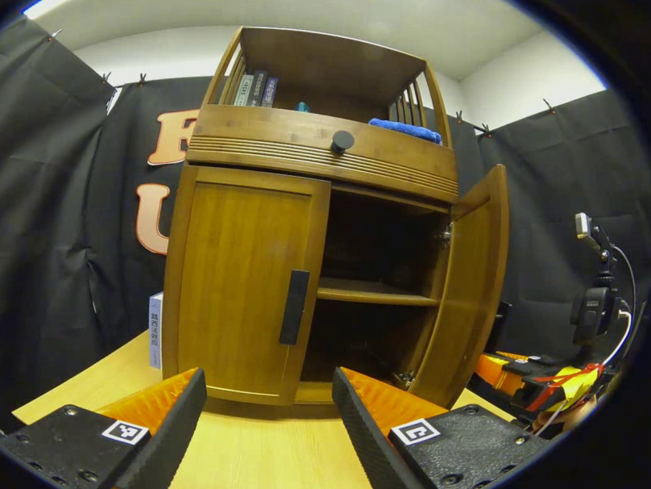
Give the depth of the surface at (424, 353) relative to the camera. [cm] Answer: 51.2 centimetres
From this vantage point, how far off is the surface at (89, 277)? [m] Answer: 0.741 metres
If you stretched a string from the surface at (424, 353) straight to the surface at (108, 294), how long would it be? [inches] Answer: 48.5 inches
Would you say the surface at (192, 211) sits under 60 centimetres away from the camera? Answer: yes
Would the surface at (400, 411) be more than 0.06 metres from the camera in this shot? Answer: yes
